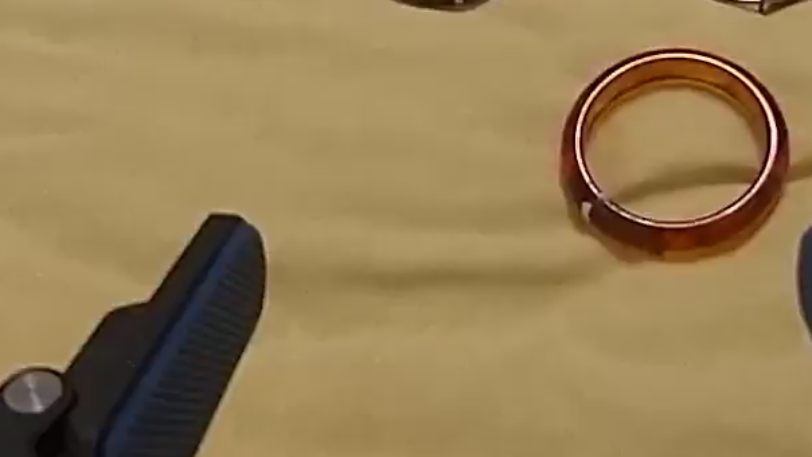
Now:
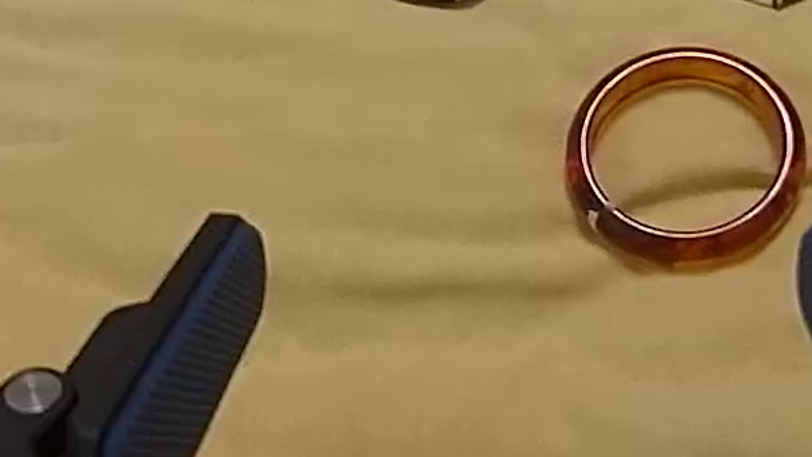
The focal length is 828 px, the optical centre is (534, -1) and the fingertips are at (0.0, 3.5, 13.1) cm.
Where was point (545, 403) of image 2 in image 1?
[541, 385]
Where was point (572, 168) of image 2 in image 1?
[566, 162]
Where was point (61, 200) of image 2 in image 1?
[72, 191]
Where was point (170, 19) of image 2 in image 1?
[180, 17]
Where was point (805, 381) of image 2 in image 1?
[793, 364]
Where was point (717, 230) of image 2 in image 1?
[703, 221]
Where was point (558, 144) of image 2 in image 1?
[554, 139]
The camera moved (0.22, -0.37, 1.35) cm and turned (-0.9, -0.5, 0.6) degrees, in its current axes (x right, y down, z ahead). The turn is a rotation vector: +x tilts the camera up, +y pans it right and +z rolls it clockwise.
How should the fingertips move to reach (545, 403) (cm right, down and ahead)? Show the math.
Same point in image 1: (541, 385)
Lens distortion: too large to triangulate
Depth ≈ 21.0 cm
Right of the camera ≈ 0.3 cm
Down from the camera ≈ 11.2 cm
Offset = (right, down, depth) − fingertips = (0.3, 11.2, 21.0) − (0.0, 3.5, 13.1) = (0.3, 7.7, 7.9) cm
If I closed now, would that point be between the fingertips? no
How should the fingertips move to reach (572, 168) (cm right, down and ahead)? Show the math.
Same point in image 1: (566, 162)
Lens distortion: small
With the camera's turn undone = (566, 162) rotated by (0.9, 0.5, -0.6) degrees = (575, 148)
Parallax in y = 148 − 168 = -20 px
Pixels from centre = 148 − (-1) = 149 px
Depth = (focal length × move down − pixels from centre × move ahead) ÷ parallax = (828 × (-0.37) − 149 × 1.35) ÷ (-20) = (-306.36 − 201.15) ÷ (-20) = -507.51 ÷ (-20) = 25.4 cm
Right of the camera = (x − centre x) × depth ÷ focal length = (572 − 534) × 25.4 ÷ 828 = 1.2 cm
Down from the camera = (y − centre y) × depth ÷ focal length = (168 − (-1)) × 25.4 ÷ 828 = 5.2 cm
Offset = (right, down, depth) − fingertips = (1.2, 5.2, 25.4) − (0.0, 3.5, 13.1) = (1.2, 1.7, 12.3) cm
If I closed now, would that point be between the fingertips? no
